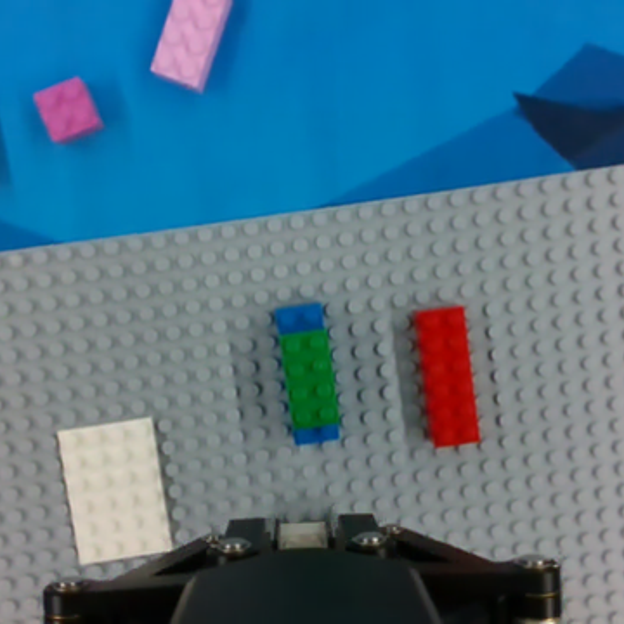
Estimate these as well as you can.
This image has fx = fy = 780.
Q: If the arm must grab whichever item is horizontally nearer the right edge of the image, which does it take, the small red Lego block located at column 439, row 323 or the green brick located at column 305, row 347?
[1] the small red Lego block
[2] the green brick
A: 1
Q: If the green brick located at column 305, row 347 were nudged slightly to the right in the image, would the gap between it and the small red Lego block located at column 439, row 323 in the photo shrink?
[1] no
[2] yes
A: 2
